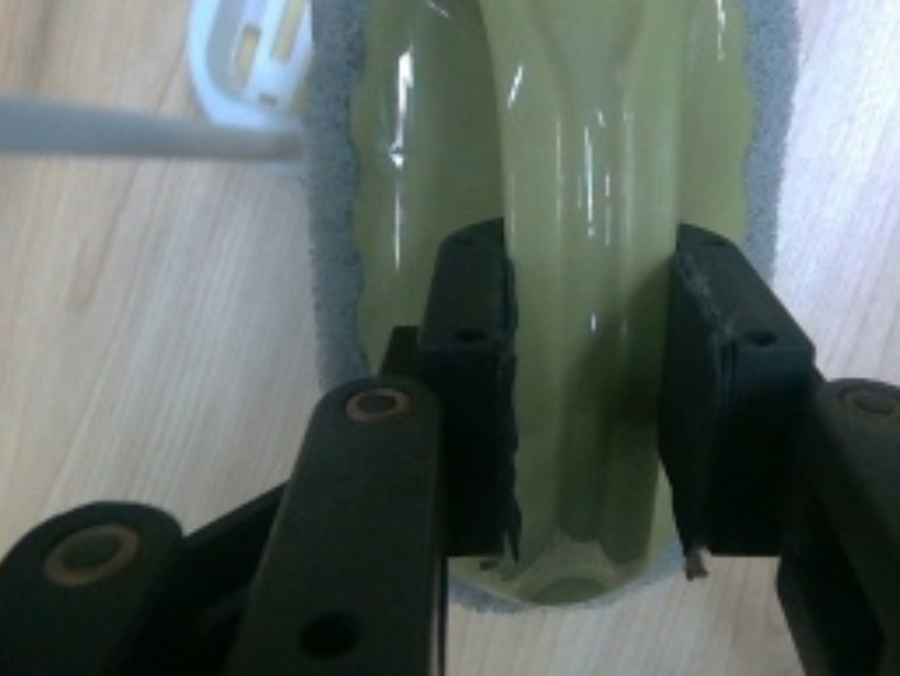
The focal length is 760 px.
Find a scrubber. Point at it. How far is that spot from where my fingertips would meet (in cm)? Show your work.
Where the fingertips would meet: pixel (576, 313), depth ≈ 11.4 cm
Scrubber: pixel (555, 68), depth ≈ 8.6 cm
Forward = object depth − fingertip depth = 8.6 − 11.4 = -2.8 cm
Right of the fingertips ≈ -0.5 cm
Down from the fingertips ≈ -2.9 cm
Total distance = √(forward² + right² + down²) = √((-2.8)² + (-0.5)² + (-2.9)²) = 4.1 cm
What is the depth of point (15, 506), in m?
0.24
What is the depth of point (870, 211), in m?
0.20
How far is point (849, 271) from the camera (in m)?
0.20
